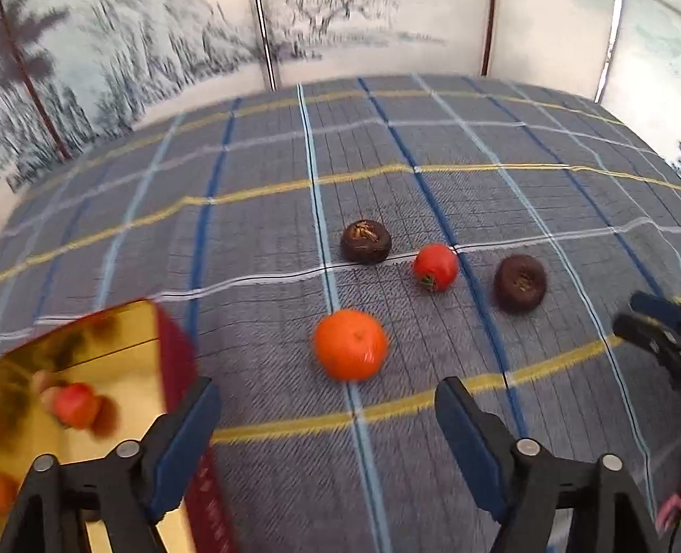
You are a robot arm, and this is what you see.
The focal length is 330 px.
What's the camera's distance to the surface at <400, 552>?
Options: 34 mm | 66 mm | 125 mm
125 mm
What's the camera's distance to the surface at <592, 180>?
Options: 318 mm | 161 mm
318 mm
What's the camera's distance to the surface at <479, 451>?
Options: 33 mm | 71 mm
71 mm
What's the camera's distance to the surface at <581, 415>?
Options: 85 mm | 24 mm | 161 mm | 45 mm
161 mm
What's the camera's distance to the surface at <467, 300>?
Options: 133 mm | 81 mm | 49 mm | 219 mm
219 mm
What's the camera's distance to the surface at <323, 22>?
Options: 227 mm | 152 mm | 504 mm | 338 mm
504 mm
